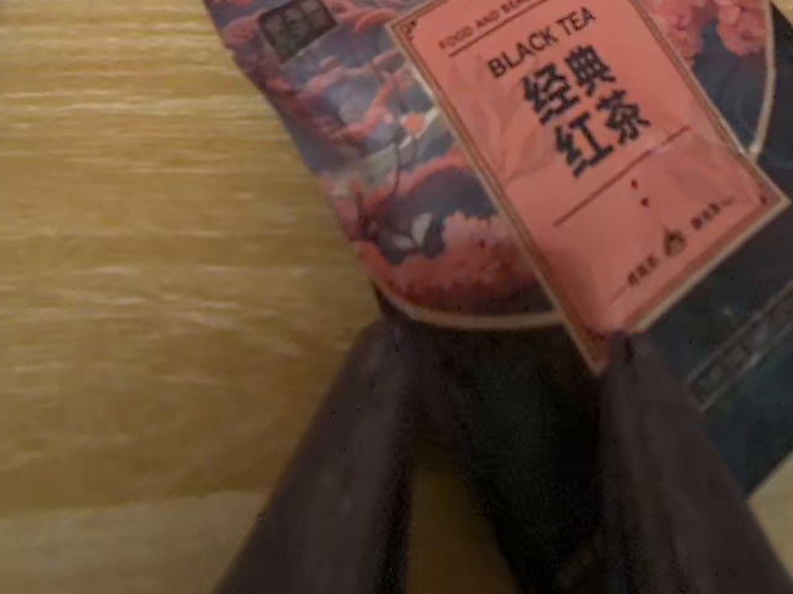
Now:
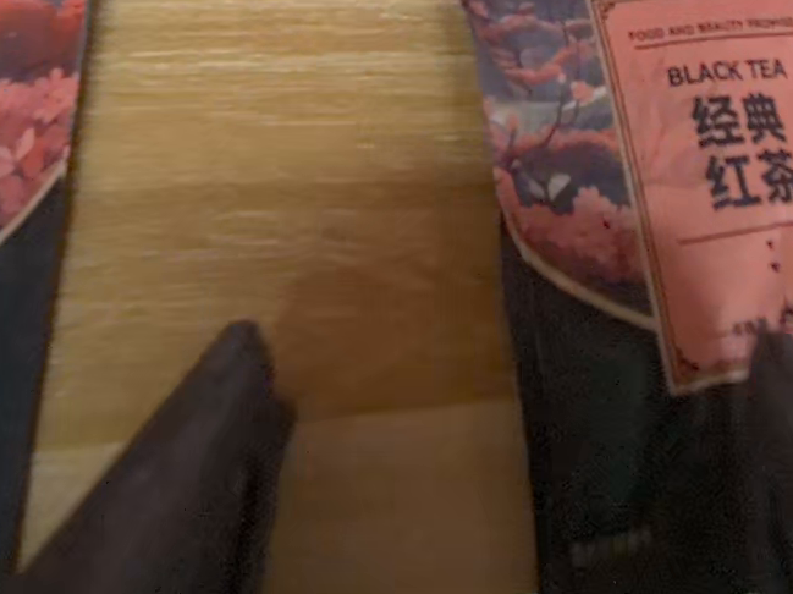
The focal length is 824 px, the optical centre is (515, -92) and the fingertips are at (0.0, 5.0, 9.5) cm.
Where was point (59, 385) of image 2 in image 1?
out of view
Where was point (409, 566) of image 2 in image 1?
out of view
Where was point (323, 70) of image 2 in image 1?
[204, 113]
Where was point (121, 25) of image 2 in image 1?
out of view
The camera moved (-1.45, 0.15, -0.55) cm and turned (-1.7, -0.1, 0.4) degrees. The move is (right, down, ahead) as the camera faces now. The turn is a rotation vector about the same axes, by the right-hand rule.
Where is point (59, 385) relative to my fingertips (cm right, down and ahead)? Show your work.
Match in image 1: out of view, so can't triangulate
Depth by eye ≈ 9.4 cm
Right of the camera ≈ -5.2 cm
Down from the camera ≈ 5.1 cm
Offset = (right, down, depth) - fingertips = (-5.2, 5.1, 9.4) - (0.0, 5.0, 9.5) = (-5.2, 0.1, -0.1) cm
If I closed now, would that point be between the fingertips? no
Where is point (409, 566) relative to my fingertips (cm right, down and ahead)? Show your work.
Match in image 1: out of view, so can't triangulate
Depth by eye ≈ 8.9 cm
Right of the camera ≈ -1.1 cm
Down from the camera ≈ 6.7 cm
Offset = (right, down, depth) - fingertips = (-1.1, 6.7, 8.9) - (0.0, 5.0, 9.5) = (-1.1, 1.7, -0.6) cm
If I closed now, would that point be between the fingertips? maybe
